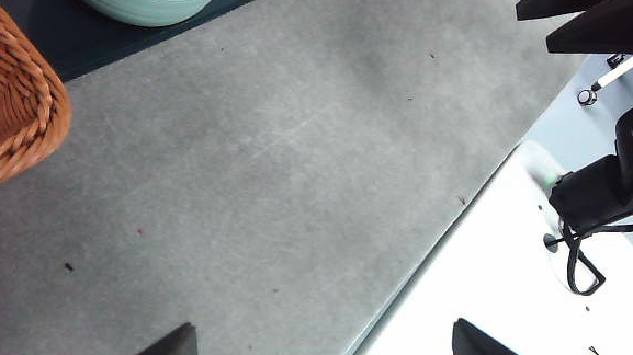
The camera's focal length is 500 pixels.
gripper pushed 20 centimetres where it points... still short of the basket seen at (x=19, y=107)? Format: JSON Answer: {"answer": false}
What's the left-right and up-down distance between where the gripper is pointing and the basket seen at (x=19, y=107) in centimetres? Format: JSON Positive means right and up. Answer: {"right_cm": -15.1, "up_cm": 3.5}
